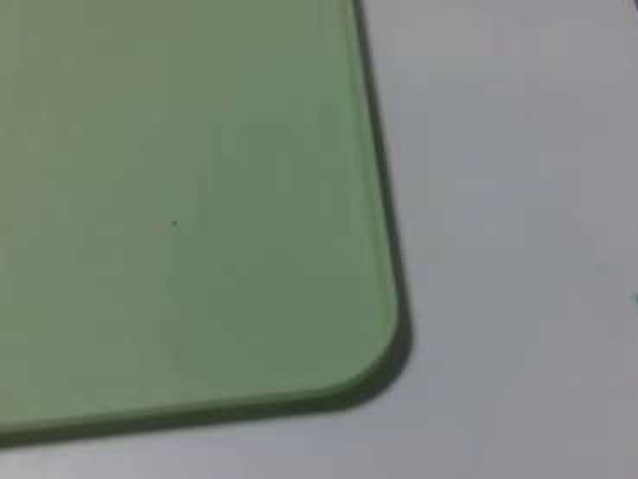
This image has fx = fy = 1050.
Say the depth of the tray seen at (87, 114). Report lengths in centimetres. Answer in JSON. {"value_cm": 46.6}
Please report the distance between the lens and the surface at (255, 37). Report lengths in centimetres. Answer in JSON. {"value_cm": 48.8}
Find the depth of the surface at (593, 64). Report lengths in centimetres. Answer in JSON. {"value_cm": 47.1}
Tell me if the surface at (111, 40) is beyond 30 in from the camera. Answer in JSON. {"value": false}
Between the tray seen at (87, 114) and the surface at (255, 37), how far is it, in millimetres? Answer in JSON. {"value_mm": 85}
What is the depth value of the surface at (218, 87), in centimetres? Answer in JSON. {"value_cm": 47.2}
